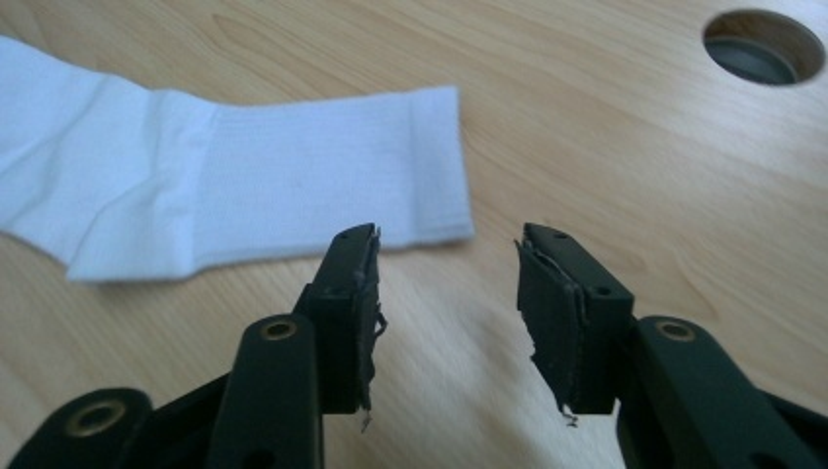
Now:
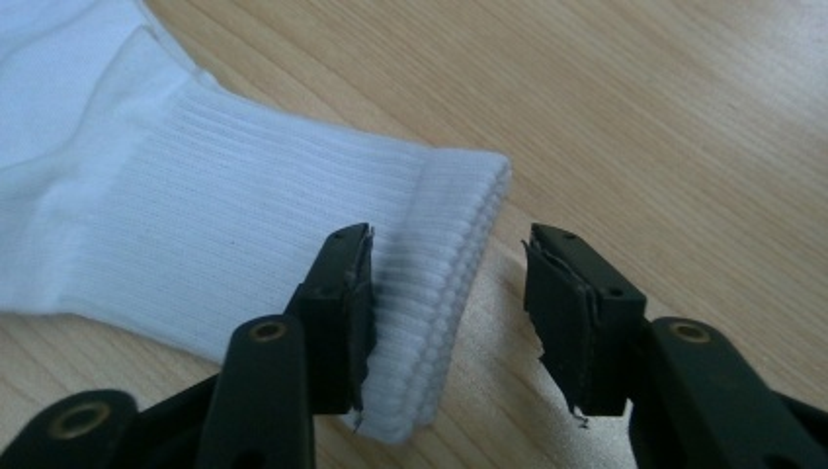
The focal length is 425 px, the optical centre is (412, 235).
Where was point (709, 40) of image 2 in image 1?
[495, 372]
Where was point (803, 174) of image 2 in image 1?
out of view
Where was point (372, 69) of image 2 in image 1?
hidden
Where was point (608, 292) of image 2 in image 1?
on the gripper
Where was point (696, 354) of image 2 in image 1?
on the gripper
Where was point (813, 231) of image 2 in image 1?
out of view
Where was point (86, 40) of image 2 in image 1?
out of view
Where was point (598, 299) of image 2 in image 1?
on the gripper
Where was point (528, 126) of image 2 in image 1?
out of view
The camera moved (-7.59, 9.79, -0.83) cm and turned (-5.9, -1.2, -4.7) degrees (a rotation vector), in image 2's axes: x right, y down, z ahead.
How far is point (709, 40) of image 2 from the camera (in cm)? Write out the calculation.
Match in image 1: (495, 372)
Lens distortion: small
Without the rotation = (495, 372) rotated by (5.9, 1.2, 4.7) degrees = (492, 332)
Disparity in y = 332 − 40 = 292 px
Pixels from centre = 332 − 235 = 97 px
Depth = (focal length × move down − pixels from centre × move ahead) ÷ disparity = (425 × 9.79 − 97 × (-0.83)) ÷ 292 = (4160.75 − (-80.51)) ÷ 292 = 4241.26 ÷ 292 = 14.5 cm
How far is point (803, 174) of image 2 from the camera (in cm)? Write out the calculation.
Match in image 1: out of view, so can't triangulate
Depth ≈ 12.5 cm
